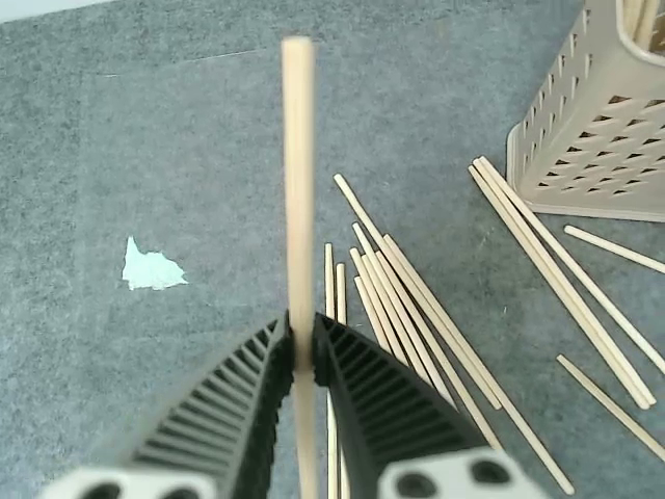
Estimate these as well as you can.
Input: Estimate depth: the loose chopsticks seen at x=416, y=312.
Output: Relative to the camera, the loose chopsticks seen at x=416, y=312 sits at a depth of 31.6 cm.
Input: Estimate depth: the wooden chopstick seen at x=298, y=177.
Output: Relative to the camera, the wooden chopstick seen at x=298, y=177 sits at a depth of 10.5 cm.
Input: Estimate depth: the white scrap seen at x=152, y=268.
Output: Relative to the camera, the white scrap seen at x=152, y=268 sits at a depth of 34.4 cm.
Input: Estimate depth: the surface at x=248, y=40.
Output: Relative to the camera, the surface at x=248, y=40 sits at a depth of 40.5 cm.
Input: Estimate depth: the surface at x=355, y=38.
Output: Relative to the camera, the surface at x=355, y=38 sits at a depth of 39.6 cm.
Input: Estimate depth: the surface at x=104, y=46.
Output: Relative to the camera, the surface at x=104, y=46 sits at a depth of 41.4 cm.
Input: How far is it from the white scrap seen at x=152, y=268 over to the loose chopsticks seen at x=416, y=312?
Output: distance from the white scrap seen at x=152, y=268 to the loose chopsticks seen at x=416, y=312 is roughly 19.2 cm
